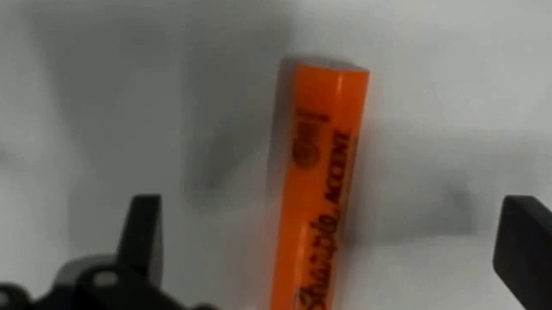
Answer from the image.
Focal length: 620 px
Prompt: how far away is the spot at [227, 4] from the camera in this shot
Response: 15.9 cm.

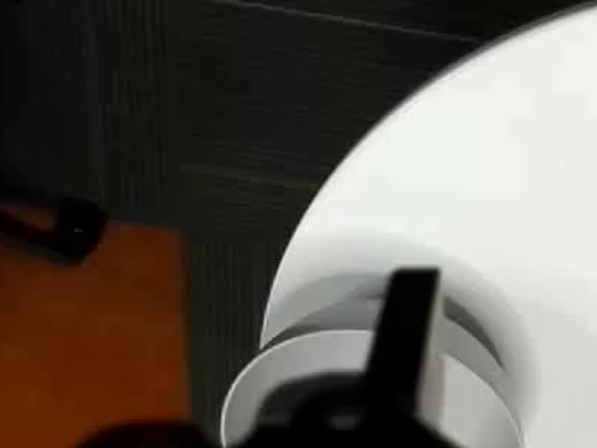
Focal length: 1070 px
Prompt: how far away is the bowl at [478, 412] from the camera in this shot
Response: 60.3 cm.

